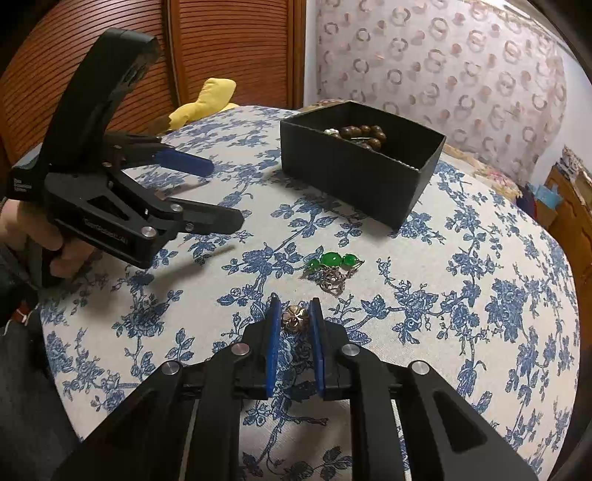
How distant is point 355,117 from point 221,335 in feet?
0.898

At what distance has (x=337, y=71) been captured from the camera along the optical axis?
5.342ft

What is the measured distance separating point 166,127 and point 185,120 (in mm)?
59

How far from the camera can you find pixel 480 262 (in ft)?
0.491

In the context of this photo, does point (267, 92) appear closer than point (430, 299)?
No

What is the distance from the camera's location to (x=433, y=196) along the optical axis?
0.671 ft

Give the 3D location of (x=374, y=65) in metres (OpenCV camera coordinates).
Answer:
(0.692, -1.597, 1.403)

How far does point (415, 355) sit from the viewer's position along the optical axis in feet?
0.359

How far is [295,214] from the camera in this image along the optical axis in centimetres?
18.3

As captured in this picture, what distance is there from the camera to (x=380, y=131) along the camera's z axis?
207 millimetres

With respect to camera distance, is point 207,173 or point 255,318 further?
point 207,173

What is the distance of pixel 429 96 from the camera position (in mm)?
1321

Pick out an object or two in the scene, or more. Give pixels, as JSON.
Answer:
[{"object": "silver chain", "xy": [331, 268]}]

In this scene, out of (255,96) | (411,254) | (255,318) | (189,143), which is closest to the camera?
(255,318)

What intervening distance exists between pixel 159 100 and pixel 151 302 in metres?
0.889

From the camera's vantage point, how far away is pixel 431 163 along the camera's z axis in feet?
0.507

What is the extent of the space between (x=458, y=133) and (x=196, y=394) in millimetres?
2175

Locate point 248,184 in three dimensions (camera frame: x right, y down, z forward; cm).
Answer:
(-4.4, -6.2, 21.1)
